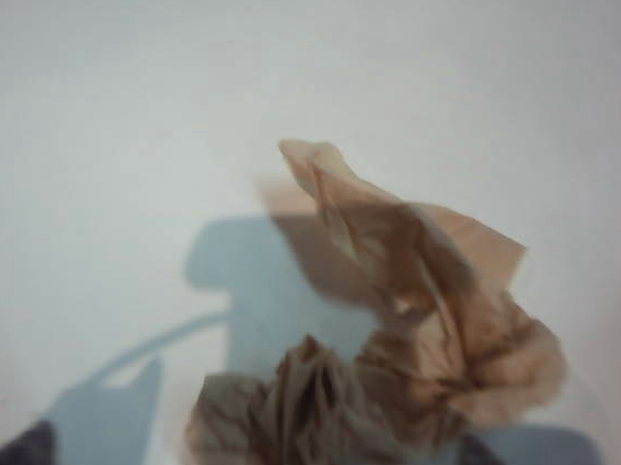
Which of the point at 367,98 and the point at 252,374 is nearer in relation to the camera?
the point at 252,374

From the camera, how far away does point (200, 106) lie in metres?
0.20

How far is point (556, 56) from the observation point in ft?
0.59

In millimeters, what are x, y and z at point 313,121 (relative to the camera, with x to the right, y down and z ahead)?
(1, -41, 185)

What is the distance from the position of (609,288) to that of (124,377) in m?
0.15

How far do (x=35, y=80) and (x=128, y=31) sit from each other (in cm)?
4.5

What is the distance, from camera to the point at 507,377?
116 mm

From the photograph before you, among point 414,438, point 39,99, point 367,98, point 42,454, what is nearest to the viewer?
point 42,454

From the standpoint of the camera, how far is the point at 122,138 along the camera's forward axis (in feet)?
0.64

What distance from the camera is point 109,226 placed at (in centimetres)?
18.2

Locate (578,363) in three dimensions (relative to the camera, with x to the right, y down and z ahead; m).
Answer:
(0.075, 0.037, 0.142)

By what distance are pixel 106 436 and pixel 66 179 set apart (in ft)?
0.32

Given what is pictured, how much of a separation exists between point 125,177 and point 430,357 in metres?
0.13

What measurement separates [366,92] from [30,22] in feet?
0.52

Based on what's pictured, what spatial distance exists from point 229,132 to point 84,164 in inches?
2.30

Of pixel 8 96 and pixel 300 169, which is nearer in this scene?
pixel 300 169

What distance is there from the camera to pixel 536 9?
0.19 m

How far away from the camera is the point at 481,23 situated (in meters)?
0.19

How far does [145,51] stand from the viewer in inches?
8.29

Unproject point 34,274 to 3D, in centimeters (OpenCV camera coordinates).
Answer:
(-9.9, 1.5, 17.9)

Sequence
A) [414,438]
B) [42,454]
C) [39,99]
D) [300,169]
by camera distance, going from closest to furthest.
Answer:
[42,454] → [414,438] → [300,169] → [39,99]

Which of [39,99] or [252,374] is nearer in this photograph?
[252,374]

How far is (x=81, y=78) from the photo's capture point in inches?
8.28
